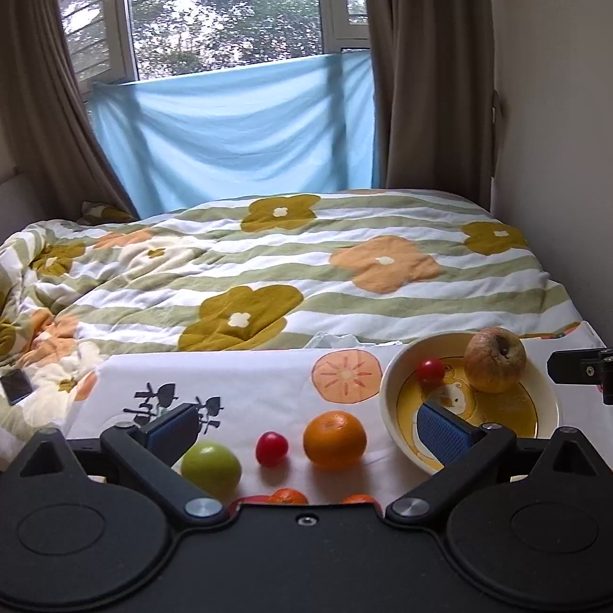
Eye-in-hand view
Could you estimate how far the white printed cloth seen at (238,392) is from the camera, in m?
The white printed cloth seen at (238,392) sits about 0.398 m away.

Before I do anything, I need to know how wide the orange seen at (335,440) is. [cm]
I'd say 5.8 cm.

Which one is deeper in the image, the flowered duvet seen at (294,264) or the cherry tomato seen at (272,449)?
The farther one is the flowered duvet.

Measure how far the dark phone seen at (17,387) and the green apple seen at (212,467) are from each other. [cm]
Roughly 76.8 cm.

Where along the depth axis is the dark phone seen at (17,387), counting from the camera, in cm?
Estimated at 66.5 cm.

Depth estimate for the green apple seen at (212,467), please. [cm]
Around 27.9 cm.

